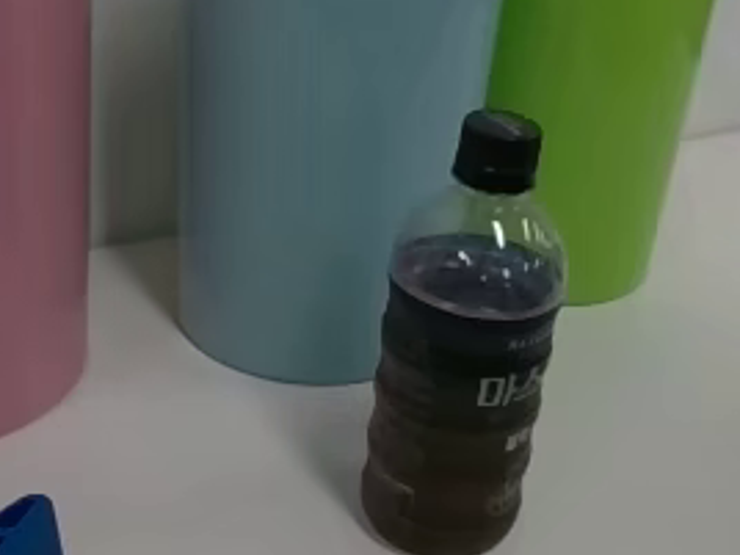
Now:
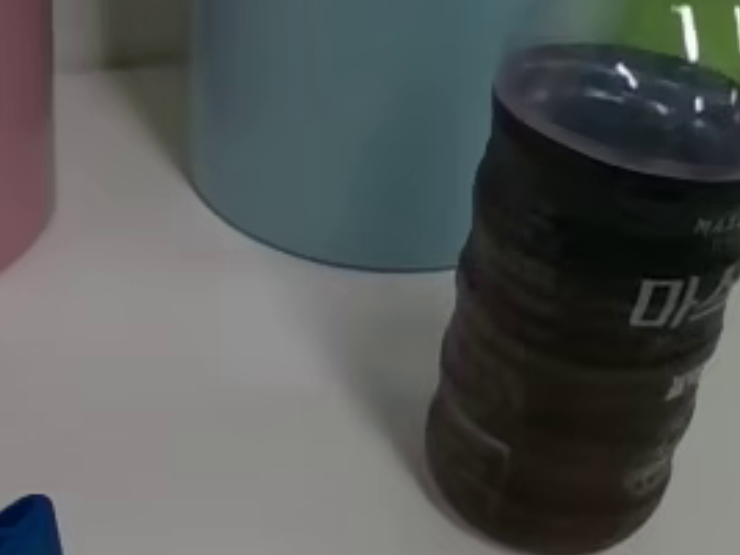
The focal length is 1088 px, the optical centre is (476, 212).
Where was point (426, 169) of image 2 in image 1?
[351, 312]
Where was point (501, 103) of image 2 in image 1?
[393, 280]
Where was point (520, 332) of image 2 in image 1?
[414, 415]
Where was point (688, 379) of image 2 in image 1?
[520, 437]
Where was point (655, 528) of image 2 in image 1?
[514, 536]
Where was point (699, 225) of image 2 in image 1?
[511, 344]
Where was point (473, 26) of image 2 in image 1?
[377, 216]
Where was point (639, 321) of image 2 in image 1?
[482, 403]
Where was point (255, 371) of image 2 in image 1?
[243, 458]
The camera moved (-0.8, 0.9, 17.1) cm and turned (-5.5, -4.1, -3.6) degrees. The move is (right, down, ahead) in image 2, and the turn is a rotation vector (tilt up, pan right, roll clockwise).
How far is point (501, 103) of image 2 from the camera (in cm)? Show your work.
Match in image 1: (393, 280)
Lens distortion: small
Without the rotation = (393, 280) rotated by (5.5, 4.1, 3.6) degrees = (470, 173)
Disparity in y = 173 - 103 = 70 px
Pixels from centre = 173 - 212 = -39 px
Depth = (focal length * move down - pixels from centre * move ahead) / disparity = (1088 * 0.9 - (-39) * 17.1) / 70 = (979.2 - (-666.9)) / 70 = 1646.1 / 70 = 23.5 cm
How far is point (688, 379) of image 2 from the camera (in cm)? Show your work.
Match in image 1: (520, 437)
Lens distortion: small
Without the rotation = (520, 437) rotated by (5.5, 4.1, 3.6) degrees = (586, 335)
Disparity in x = 586 - 688 = -102 px
Pixels from centre = 586 - 476 = 110 px
Depth = (focal length * move right - pixels from centre * move ahead) / disparity = (1088 * (-0.8) - 110 * 17.1) / (-102) = (-870.4 - 1881) / (-102) = -2751.4 / (-102) = 27.0 cm
